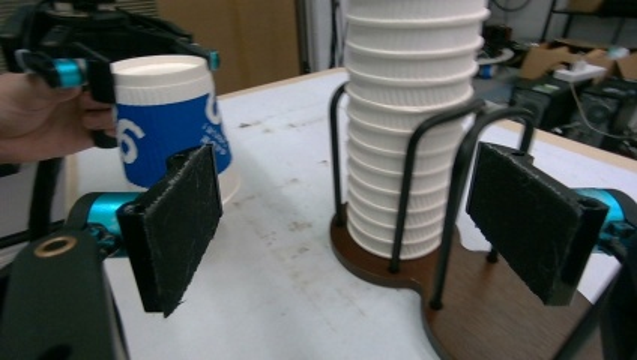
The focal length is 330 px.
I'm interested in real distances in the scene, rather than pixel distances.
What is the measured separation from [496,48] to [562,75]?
5.328 ft

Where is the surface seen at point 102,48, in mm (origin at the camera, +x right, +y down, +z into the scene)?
(-158, -96, 237)

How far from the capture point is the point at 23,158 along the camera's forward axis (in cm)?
26.8

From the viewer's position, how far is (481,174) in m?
0.103

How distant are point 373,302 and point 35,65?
0.819 ft

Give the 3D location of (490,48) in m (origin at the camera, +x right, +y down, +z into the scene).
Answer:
(1.496, -1.138, 2.815)

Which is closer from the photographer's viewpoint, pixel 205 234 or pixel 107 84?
pixel 205 234

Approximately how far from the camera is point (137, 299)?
0.242 m

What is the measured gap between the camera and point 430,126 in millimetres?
175

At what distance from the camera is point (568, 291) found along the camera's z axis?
7.7 cm

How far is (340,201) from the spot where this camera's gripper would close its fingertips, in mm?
157

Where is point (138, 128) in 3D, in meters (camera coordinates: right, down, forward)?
(-0.103, -0.029, 0.186)

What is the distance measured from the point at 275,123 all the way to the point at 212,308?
32.0cm

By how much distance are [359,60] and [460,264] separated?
16.3 cm

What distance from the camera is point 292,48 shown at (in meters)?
2.080

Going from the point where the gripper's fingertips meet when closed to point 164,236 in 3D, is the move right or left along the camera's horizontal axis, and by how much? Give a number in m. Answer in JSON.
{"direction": "left", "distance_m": 0.042}

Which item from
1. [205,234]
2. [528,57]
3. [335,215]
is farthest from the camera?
[528,57]

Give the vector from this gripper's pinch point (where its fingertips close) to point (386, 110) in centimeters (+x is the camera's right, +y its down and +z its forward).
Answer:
(3.0, -4.6, 7.2)

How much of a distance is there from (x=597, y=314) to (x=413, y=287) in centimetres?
11.5

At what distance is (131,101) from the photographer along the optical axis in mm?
181

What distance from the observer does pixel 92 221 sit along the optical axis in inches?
2.95

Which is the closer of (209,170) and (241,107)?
(209,170)

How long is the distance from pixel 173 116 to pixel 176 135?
11 millimetres

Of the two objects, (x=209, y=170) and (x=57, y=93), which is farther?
(x=57, y=93)

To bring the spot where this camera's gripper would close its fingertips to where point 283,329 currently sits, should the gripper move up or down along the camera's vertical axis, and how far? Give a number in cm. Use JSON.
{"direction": "down", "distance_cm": 9.3}

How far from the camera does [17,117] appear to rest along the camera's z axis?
0.769ft

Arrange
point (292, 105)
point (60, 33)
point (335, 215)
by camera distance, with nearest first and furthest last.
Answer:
point (60, 33) < point (335, 215) < point (292, 105)
